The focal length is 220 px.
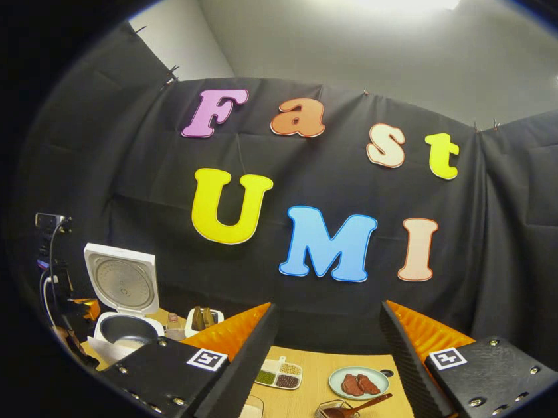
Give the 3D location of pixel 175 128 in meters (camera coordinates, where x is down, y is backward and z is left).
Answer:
(-0.423, -0.856, 0.512)

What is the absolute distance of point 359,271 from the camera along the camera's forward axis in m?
0.76

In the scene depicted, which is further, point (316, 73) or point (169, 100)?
point (316, 73)

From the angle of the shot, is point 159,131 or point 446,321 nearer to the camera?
point 446,321

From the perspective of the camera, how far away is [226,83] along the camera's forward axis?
877 mm

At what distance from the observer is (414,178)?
0.77 meters

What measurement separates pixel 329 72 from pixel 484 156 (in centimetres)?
217.7

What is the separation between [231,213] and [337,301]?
0.58 m

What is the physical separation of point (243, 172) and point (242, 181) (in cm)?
4.5

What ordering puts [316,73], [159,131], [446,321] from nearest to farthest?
[446,321] < [159,131] < [316,73]

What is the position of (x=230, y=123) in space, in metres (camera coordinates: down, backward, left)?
(-0.428, -0.864, 0.236)

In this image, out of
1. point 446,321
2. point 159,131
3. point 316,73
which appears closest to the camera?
point 446,321

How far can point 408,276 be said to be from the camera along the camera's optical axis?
705 mm

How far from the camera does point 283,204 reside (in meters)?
0.82

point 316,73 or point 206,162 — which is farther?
point 316,73

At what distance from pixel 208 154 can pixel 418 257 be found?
1007mm

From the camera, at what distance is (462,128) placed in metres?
0.77

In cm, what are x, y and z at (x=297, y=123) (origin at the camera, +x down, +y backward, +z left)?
(-41.8, -85.1, -6.2)

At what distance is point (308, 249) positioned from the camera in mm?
795

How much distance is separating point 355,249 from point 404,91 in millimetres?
2470

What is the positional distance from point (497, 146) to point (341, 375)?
135.7cm

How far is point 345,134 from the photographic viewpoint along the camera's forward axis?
2.738 ft

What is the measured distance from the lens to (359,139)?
825 millimetres
